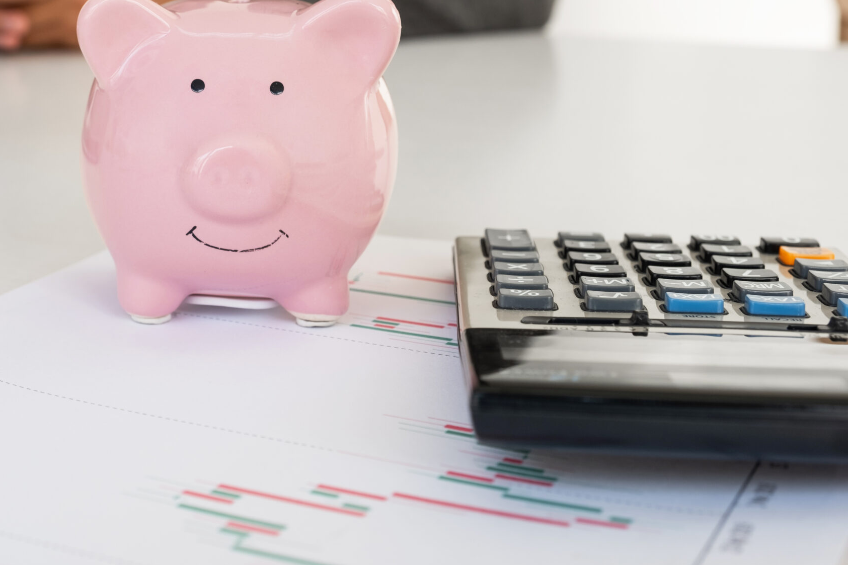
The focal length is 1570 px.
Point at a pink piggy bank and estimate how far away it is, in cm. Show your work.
Pixel: (237, 146)
Edges: (170, 316), (274, 0)
Span in pixels = √((274 − 170)² + (316 − 0)²) = 333 px
Real span ≈ 9.2 cm
Distance from the camera = focal length × real span ÷ span in pixels = 1570 × 9.2 ÷ 333 = 43.4 cm
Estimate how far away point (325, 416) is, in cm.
40.2
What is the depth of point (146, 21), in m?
0.43
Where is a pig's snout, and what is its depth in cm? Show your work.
Pixel: (237, 178)
Edges: (182, 185), (290, 172)
Span in pixels = √((290 − 182)² + (185 − 172)²) = 109 px
Real span ≈ 3.0 cm
Distance from the camera = focal length × real span ÷ span in pixels = 1570 × 3.0 ÷ 109 = 43.2 cm
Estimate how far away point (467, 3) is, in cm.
84.7
